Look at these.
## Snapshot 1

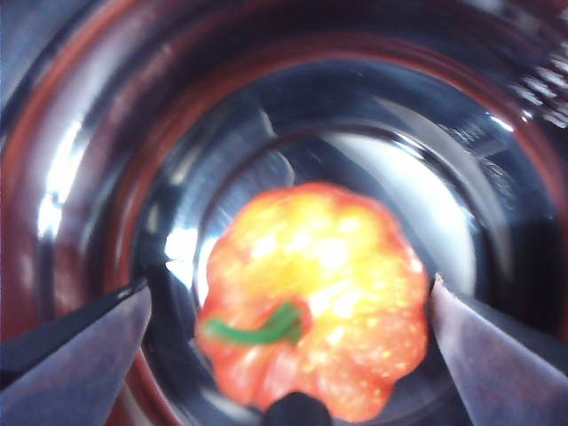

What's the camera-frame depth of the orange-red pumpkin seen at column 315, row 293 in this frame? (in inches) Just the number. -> 4.4
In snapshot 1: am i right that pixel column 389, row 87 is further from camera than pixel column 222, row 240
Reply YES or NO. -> YES
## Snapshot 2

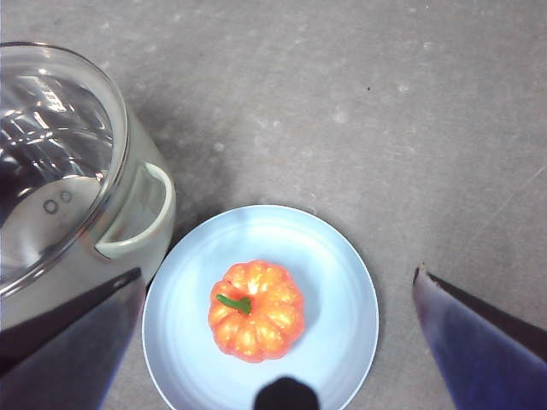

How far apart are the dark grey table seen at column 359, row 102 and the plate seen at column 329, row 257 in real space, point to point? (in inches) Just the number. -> 8.0
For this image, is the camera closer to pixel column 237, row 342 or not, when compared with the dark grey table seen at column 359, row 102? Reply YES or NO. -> YES
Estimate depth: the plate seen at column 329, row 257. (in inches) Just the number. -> 14.4
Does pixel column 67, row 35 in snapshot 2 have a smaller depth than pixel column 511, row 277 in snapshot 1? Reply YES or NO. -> NO
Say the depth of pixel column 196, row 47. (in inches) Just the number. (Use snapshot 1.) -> 5.6
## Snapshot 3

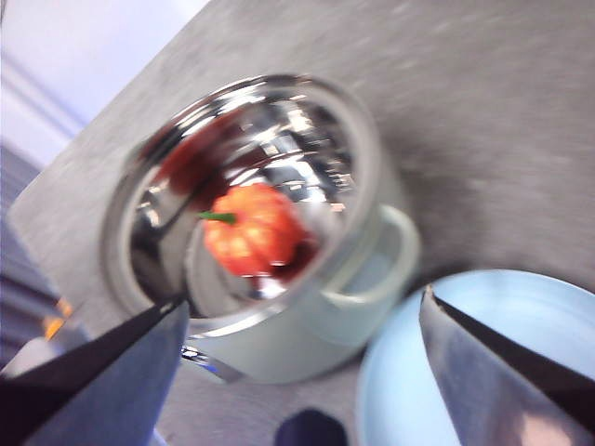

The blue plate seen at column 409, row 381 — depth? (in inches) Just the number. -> 12.8
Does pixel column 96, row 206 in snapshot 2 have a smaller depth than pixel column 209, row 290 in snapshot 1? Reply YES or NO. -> NO
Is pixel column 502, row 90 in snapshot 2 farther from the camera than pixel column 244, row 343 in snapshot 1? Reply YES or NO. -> YES
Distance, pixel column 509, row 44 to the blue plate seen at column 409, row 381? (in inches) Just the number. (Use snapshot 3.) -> 14.7
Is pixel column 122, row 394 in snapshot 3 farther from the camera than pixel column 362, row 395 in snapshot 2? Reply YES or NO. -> NO
